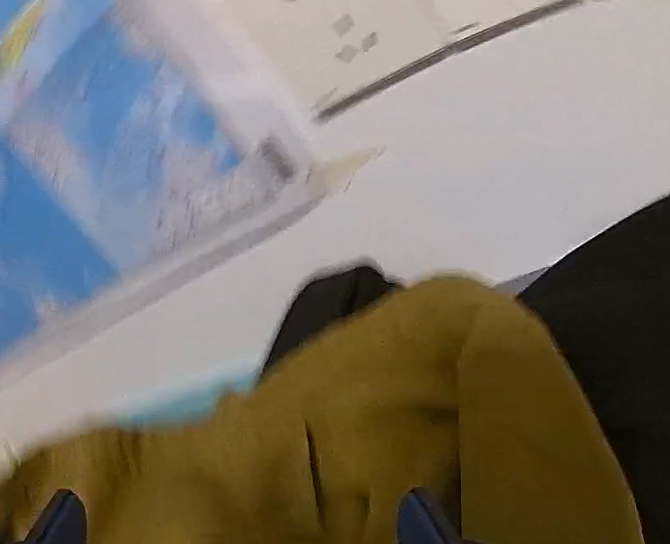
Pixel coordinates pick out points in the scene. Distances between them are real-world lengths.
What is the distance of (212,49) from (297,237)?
0.127 meters

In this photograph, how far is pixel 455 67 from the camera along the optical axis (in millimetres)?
234

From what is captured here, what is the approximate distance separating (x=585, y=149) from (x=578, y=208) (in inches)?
1.54

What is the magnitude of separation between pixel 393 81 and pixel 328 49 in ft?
0.113

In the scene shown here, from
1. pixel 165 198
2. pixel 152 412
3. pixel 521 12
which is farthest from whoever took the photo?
pixel 152 412

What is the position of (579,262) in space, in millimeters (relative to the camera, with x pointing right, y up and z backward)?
(150, 12, -289)

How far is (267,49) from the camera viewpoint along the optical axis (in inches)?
9.22

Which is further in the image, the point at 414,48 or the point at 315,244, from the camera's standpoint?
the point at 315,244

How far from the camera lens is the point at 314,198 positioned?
0.296m

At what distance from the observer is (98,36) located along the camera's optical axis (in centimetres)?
22.8

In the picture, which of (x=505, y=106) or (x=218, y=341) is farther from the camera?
(x=218, y=341)

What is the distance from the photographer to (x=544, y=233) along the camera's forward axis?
0.963 ft

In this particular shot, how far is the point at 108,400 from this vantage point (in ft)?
1.463

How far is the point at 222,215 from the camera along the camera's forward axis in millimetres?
309

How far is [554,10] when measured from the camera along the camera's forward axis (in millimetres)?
204

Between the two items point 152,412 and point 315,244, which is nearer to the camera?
point 315,244

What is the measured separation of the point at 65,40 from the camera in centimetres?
22.9

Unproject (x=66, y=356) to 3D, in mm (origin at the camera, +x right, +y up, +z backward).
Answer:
(-244, -72, -418)

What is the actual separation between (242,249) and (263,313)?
5.8cm

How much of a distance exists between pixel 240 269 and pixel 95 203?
0.349 ft

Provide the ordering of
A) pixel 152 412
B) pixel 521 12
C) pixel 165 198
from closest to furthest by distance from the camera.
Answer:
pixel 521 12
pixel 165 198
pixel 152 412

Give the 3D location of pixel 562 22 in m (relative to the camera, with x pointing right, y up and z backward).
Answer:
(0.112, 0.122, -0.208)

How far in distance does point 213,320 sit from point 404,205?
6.73 inches
